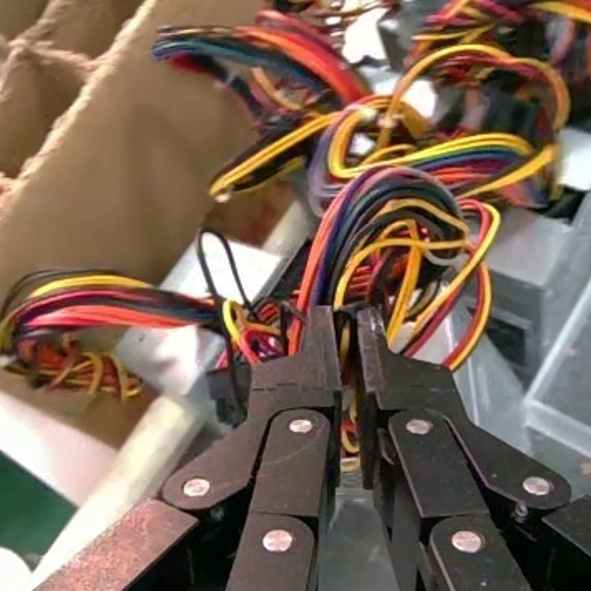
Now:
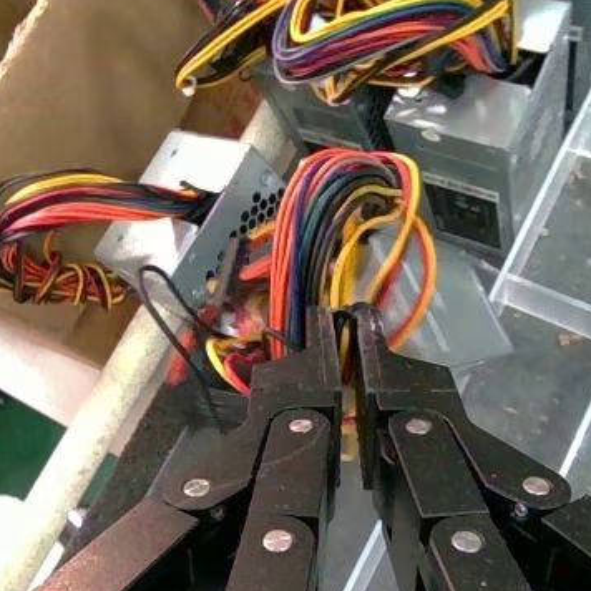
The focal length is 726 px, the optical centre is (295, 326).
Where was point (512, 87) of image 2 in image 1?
[550, 222]
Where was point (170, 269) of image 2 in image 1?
[190, 374]
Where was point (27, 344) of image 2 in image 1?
[37, 412]
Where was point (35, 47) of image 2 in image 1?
[74, 139]
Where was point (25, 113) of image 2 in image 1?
[58, 203]
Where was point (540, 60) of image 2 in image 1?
[580, 197]
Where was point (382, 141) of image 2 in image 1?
hidden
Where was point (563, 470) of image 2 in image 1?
out of view
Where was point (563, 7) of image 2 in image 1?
out of view
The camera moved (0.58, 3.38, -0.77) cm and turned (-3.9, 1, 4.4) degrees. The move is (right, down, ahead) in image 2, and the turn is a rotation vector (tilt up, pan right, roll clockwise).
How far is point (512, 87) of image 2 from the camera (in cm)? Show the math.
Same point in image 1: (550, 222)
Lens distortion: small
Without the rotation = (550, 222) rotated by (3.9, -1, -4.4) degrees = (528, 153)
Disparity in y = 153 − 87 = 66 px
Pixels from centre = 153 − 326 = -173 px
Depth = (focal length × move down − pixels from centre × move ahead) / disparity = (726 × 3.38 − (-173) × (-0.77)) / 66 = (2453.88 − 133.21) / 66 = 2320.67 / 66 = 35.2 cm
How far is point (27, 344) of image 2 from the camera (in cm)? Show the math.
Same point in image 1: (37, 412)
Lens distortion: small
Without the rotation = (37, 412) rotated by (3.9, -1, -4.4) degrees = (30, 383)
Disparity in y = 383 − 344 = 39 px
Pixels from centre = 383 − 326 = 57 px
Depth = (focal length × move down − pixels from centre × move ahead) / disparity = (726 × 3.38 − 57 × (-0.77)) / 39 = (2453.88 − (-43.89)) / 39 = 2497.77 / 39 = 64.0 cm
